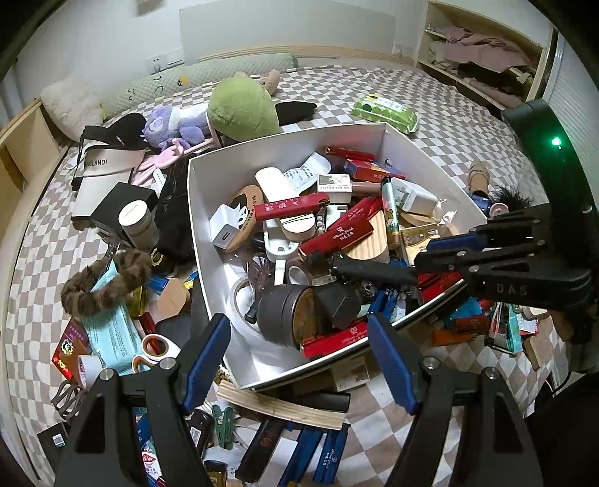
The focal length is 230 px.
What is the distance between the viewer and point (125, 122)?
34.3 centimetres

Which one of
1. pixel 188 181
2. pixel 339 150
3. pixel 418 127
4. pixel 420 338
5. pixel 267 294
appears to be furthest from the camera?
pixel 418 127

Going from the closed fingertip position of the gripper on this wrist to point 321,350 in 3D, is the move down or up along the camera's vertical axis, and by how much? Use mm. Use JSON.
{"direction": "down", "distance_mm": 38}

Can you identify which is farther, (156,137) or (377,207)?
(156,137)

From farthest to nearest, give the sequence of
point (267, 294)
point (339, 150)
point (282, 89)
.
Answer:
point (282, 89) > point (339, 150) > point (267, 294)

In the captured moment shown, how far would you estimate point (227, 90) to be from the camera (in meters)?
0.32

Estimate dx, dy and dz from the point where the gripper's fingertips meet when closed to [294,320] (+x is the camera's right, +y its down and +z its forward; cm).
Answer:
(-0.2, 1.3, 3.6)

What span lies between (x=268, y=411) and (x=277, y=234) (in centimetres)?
17.6

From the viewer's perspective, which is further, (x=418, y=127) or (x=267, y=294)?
(x=418, y=127)

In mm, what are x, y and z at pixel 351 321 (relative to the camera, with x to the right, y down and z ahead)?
(43, 51, 173)

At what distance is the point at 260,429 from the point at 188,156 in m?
0.48

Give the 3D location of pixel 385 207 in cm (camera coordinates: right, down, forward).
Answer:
(9.5, -5.3, 23.1)

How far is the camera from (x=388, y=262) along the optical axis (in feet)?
0.70

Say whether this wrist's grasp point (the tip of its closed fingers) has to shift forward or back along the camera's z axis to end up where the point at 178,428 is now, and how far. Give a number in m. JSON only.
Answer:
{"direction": "back", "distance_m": 0.086}

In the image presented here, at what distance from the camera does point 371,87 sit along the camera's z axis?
2.247ft

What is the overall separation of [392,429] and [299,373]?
151mm

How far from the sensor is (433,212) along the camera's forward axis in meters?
0.27

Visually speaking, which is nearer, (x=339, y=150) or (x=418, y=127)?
(x=339, y=150)

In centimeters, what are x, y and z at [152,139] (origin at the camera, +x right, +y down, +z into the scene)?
(-33.4, -26.9, 40.3)

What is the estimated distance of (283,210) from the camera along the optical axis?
23.2cm

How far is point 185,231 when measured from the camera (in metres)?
0.29

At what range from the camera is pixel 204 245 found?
220 mm

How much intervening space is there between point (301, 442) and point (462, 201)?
0.34 metres

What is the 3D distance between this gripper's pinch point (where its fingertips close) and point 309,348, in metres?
0.05

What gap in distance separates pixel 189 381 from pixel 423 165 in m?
0.35

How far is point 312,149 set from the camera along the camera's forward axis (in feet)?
1.01

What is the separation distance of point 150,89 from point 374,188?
0.99 meters
